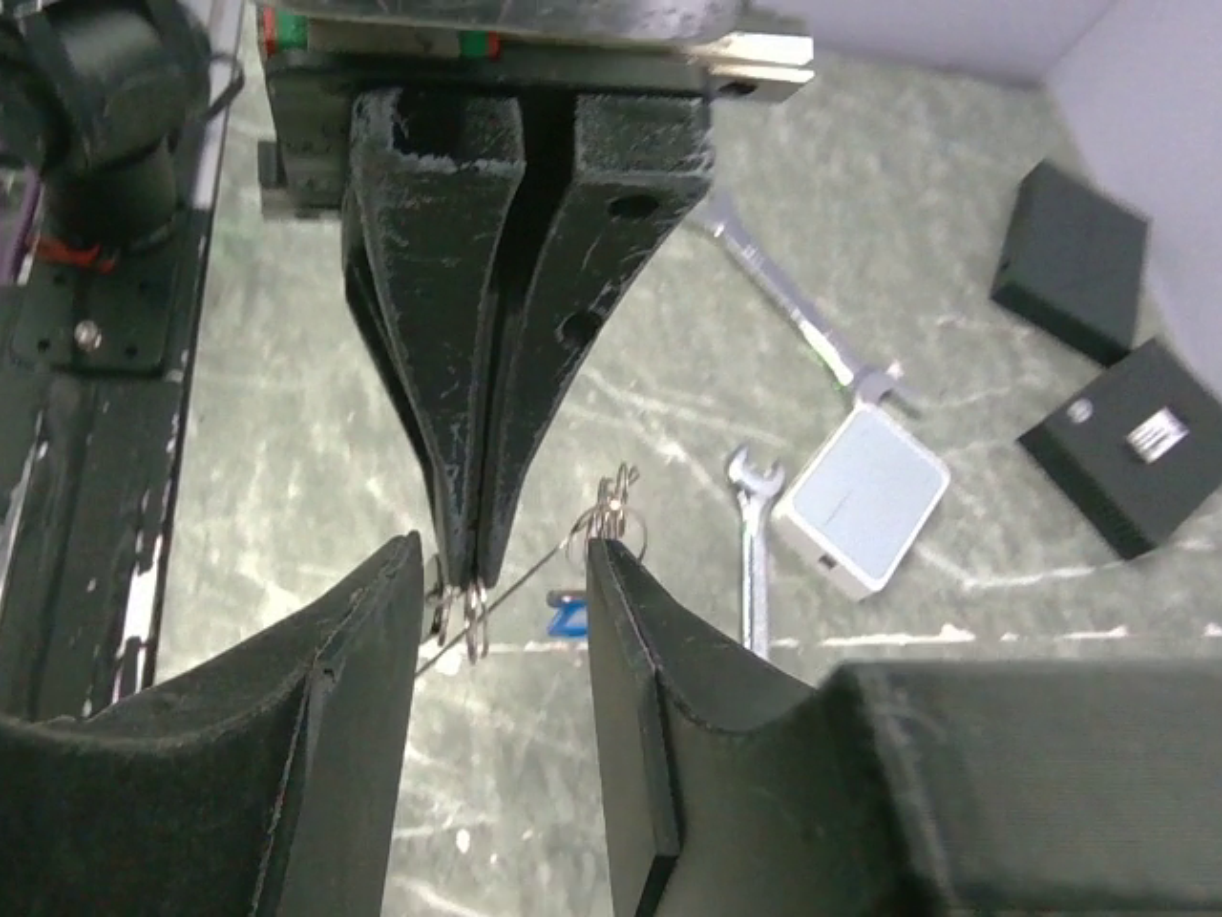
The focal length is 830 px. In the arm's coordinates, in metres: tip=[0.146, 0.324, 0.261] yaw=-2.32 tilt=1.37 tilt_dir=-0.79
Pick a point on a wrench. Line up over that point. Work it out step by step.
Wrench: at (757, 486)
Where the gripper would land: (394, 761)
Error right in the picture ≈ 0.193 m
Error up in the picture ≈ 0.158 m
Picture right, in the arm's axes = (cos(yaw), sin(yaw)) = (cos(-2.32), sin(-2.32)) = (-0.681, -0.732)
Picture up, in the arm's axes = (-sin(yaw), cos(yaw)) = (0.732, -0.681)
Move = error right × picture right + error up × picture up = 0.193 × (-0.681, -0.732) + 0.158 × (0.732, -0.681) = (-0.016, -0.249) m
New position = tip + move = (0.146, 0.324) + (-0.016, -0.249) = (0.130, 0.075) m
Length of the move = √((-0.016)² + (-0.249)²) = 0.250 m
Already lined up (within 0.02 m)? 0.250 ≥ 0.02, so no
